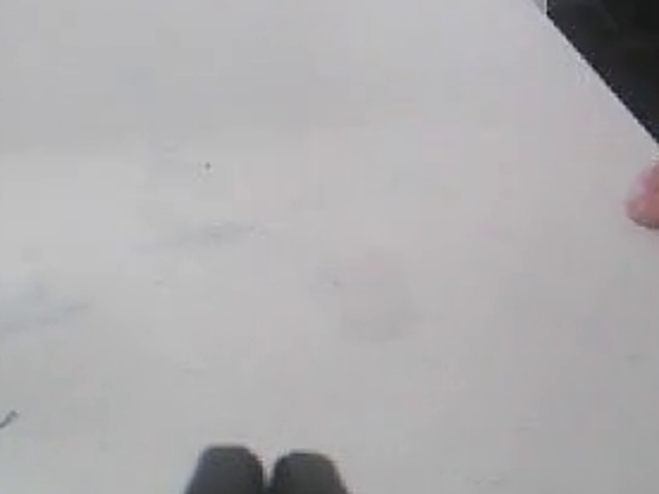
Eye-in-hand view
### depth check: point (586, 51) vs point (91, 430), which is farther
Point (586, 51)

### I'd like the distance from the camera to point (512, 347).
0.382 meters

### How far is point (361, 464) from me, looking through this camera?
0.338 meters

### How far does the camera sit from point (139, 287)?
0.395 meters

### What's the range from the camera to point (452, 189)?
0.452 meters

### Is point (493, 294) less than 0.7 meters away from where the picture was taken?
Yep

